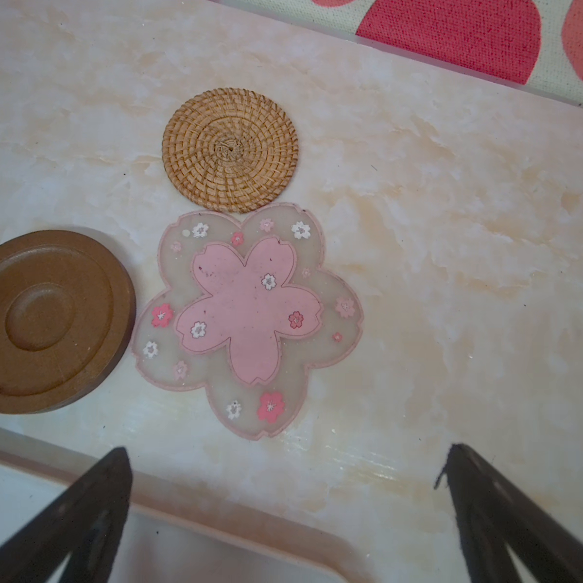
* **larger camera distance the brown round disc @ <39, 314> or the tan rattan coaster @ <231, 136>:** The tan rattan coaster.
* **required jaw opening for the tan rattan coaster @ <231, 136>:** 4.2 inches.
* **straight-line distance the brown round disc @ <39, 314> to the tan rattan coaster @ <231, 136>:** 7.2 inches.
